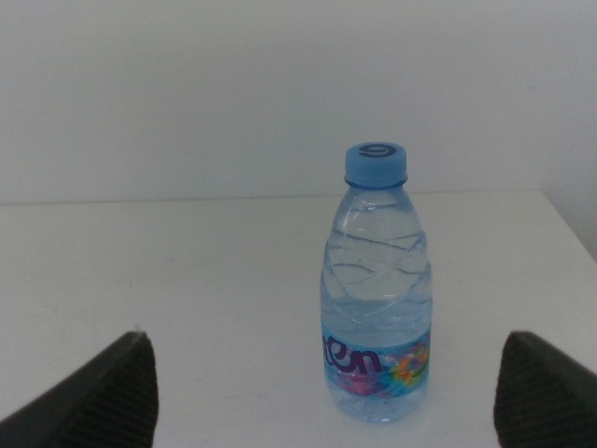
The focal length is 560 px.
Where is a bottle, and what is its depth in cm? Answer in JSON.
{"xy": [376, 269], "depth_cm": 29.8}
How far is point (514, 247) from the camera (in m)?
0.517
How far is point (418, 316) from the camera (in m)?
0.310
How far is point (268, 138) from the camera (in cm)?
61.3
